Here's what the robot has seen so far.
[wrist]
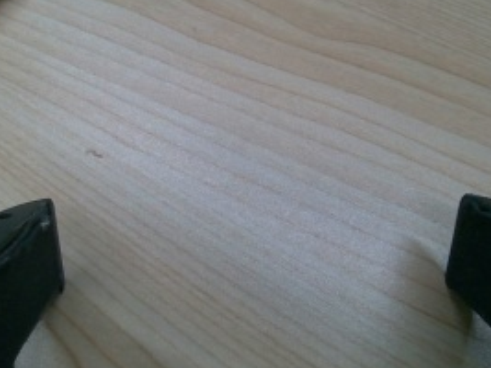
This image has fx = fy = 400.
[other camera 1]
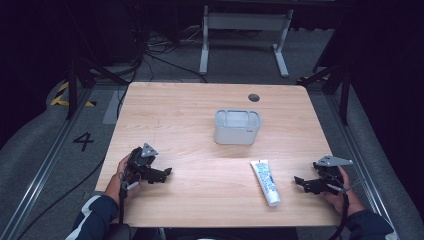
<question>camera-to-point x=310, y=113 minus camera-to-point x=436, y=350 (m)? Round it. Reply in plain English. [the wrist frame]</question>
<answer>The depth gap between point x=436, y=350 and the farther point x=310, y=113 is 0.03 m.</answer>
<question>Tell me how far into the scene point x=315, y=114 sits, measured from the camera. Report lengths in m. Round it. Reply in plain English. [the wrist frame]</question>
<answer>Point x=315, y=114 is at a depth of 0.12 m.</answer>
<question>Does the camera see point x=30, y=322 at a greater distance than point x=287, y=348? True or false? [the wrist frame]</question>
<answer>false</answer>
